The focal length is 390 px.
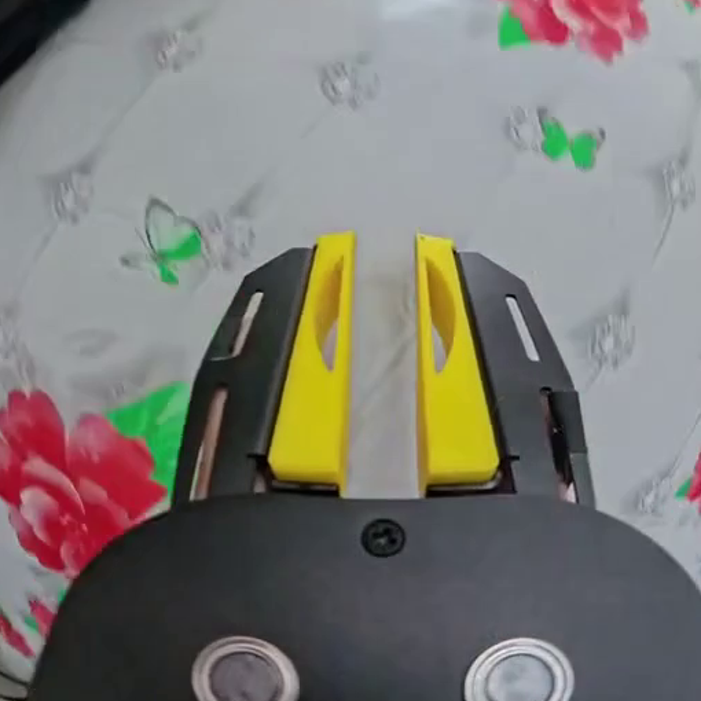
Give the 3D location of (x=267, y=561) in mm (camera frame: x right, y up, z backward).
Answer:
(-12, -32, -54)

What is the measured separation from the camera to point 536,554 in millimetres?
51

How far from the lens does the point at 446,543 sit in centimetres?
5.4

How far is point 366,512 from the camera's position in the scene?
0.059 metres

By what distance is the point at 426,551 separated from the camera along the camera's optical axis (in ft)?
0.176

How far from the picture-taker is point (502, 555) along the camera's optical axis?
5.2 cm

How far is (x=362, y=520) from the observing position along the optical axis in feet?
0.190

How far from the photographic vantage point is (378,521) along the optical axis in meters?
0.058

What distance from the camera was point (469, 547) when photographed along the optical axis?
0.175 ft

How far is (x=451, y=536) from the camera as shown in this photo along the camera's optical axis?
2.16 inches
